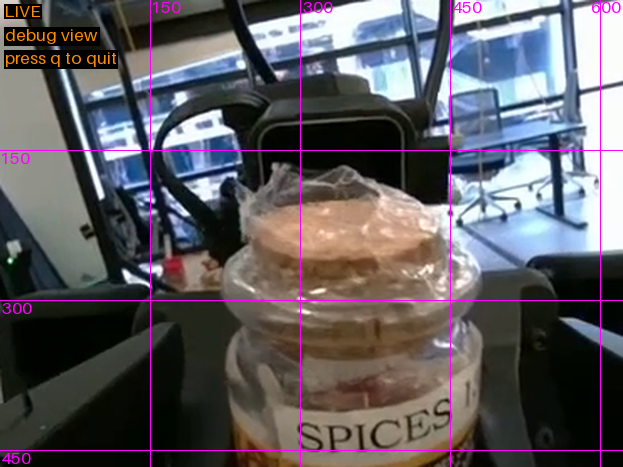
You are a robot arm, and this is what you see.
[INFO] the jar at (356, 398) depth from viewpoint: 3 inches.
